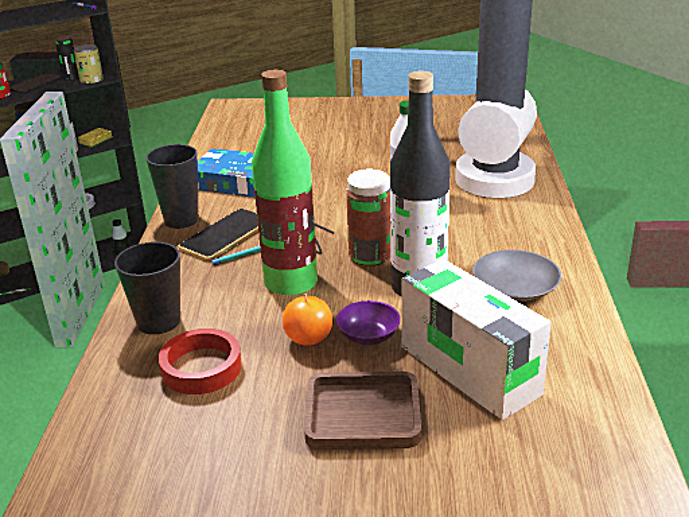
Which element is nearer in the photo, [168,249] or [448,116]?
[168,249]

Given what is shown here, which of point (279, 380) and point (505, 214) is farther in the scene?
point (505, 214)

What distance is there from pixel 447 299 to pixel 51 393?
1811mm

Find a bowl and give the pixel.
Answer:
(518, 273)

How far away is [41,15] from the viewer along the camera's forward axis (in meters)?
2.584

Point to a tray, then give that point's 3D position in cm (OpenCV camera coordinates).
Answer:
[362, 411], at (2.0, 17.1, 94.3)

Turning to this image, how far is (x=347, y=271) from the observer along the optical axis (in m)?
1.196

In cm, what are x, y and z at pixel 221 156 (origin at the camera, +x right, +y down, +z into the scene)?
(-21.3, -17.6, 145.5)

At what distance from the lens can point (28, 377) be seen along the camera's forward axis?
2509mm

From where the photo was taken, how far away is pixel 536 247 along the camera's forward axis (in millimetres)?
1233

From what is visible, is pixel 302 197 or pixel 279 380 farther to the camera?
pixel 302 197

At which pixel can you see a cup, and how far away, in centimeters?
[175, 183], 127.0 centimeters

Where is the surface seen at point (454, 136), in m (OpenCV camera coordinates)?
(0.208, -0.230, 1.583)

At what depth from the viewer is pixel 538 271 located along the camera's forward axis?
45.70 inches

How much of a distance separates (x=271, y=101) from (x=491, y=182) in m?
0.462

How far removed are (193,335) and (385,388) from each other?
0.821 feet

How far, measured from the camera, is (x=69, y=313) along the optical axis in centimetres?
259.7

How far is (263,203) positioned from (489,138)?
0.425 metres

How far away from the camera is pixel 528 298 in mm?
1086

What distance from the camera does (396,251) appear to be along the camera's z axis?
1.107 metres
